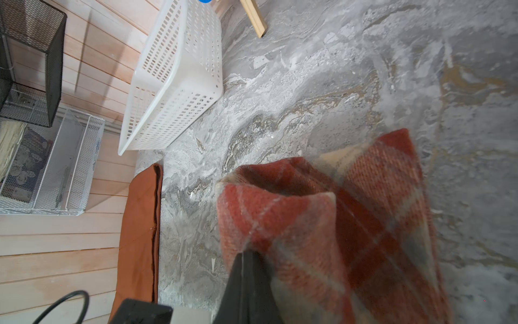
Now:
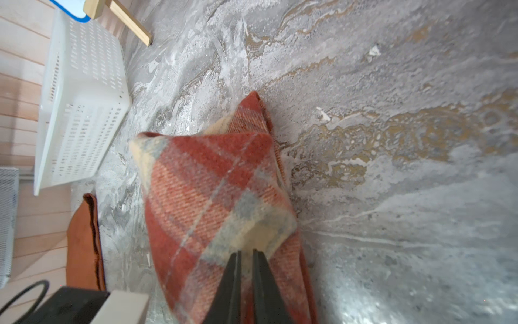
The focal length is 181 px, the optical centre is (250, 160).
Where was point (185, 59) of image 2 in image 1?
[313, 68]
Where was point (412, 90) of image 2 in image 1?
out of view
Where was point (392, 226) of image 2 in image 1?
out of view
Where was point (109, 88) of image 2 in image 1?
[210, 76]
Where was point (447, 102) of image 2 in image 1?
out of view
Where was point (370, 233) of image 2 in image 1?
out of view
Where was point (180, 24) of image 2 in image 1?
[314, 22]
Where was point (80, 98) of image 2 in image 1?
[186, 84]
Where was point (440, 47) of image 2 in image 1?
out of view
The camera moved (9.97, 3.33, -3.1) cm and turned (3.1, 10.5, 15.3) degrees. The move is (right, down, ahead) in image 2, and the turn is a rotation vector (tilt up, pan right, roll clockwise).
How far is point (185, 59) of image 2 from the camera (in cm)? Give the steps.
In image 1: (313, 68)
Lens distortion: small, but non-square pixels can throw off triangulation
Depth ≈ 25.9 cm
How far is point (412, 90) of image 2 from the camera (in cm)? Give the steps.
In image 1: out of view, so can't triangulate
Depth ≈ 10.4 cm
